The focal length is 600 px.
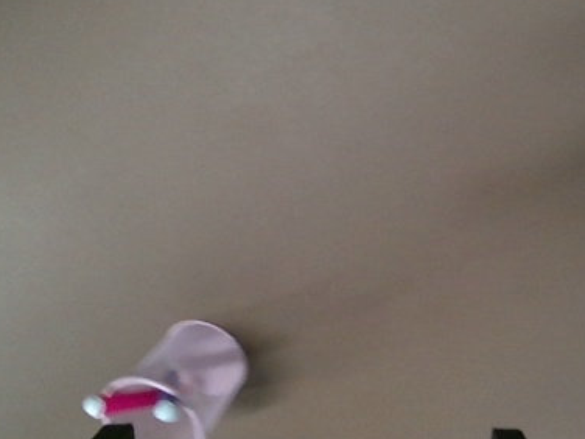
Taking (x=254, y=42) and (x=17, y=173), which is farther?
(x=17, y=173)

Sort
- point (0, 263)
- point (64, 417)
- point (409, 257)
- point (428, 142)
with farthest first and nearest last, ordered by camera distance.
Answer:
point (64, 417), point (0, 263), point (409, 257), point (428, 142)

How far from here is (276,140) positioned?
1.597 ft

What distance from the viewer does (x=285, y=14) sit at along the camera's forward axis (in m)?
0.449

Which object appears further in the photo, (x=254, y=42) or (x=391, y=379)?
(x=391, y=379)

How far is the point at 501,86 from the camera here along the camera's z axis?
41.2cm

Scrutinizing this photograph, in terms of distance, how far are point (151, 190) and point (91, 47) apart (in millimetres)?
127

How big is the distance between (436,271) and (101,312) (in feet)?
1.094

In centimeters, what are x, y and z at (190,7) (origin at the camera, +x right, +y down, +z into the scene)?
(-7.7, -16.3, 47.3)

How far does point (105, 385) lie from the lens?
64.6 centimetres

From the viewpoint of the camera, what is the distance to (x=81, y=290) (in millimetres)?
610

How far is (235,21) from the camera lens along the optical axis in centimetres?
46.4

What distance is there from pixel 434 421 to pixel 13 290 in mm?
439

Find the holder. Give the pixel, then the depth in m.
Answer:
(185, 393), 0.502 m

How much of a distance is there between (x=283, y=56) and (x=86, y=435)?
1.564 feet

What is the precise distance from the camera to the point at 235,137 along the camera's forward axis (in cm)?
49.8

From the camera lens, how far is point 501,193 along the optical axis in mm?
438

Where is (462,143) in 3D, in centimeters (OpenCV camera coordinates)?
(12.6, -5.6, 43.6)
